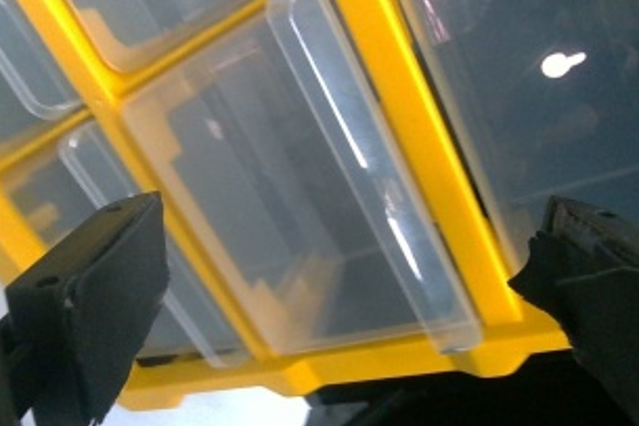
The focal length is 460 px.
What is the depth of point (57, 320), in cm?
6.3
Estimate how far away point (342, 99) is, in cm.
12.1
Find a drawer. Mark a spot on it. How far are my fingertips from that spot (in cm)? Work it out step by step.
Where the fingertips would meet: pixel (339, 221), depth ~ 11.2 cm
Drawer: pixel (256, 124), depth ~ 14.4 cm
Forward = object depth - fingertip depth = 14.4 - 11.2 = 3.2 cm
Right of the fingertips ~ -2.3 cm
Down from the fingertips ~ -2.9 cm
Straight-line distance = sqrt(forward**2 + right**2 + down**2) = sqrt(3.2**2 + (-2.3)**2 + (-2.9)**2) = 4.9 cm
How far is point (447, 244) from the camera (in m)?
0.139
